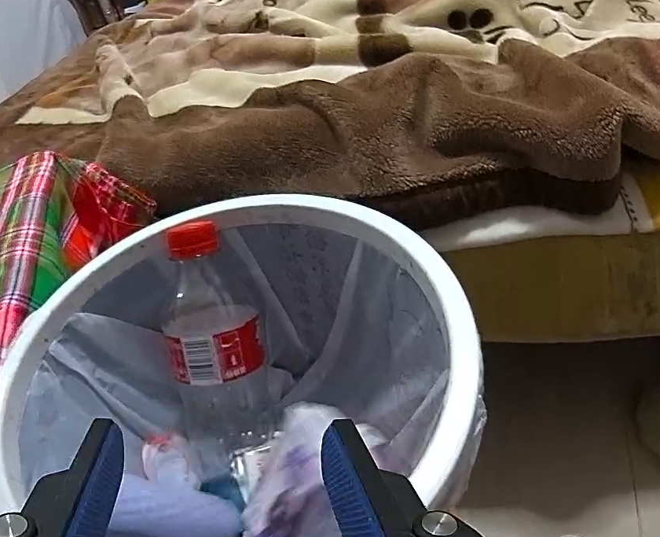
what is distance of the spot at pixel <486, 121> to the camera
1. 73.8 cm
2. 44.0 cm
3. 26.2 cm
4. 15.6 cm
2. 44.0 cm
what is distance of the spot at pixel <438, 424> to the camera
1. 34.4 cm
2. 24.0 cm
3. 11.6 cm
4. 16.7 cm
4. 16.7 cm
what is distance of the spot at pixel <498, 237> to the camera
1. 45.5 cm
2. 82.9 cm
1. 45.5 cm
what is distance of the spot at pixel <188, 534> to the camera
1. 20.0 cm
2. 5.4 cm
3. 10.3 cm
1. 20.0 cm
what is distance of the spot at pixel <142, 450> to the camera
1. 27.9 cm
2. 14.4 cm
1. 27.9 cm
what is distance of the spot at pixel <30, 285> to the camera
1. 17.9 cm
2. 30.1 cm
2. 30.1 cm
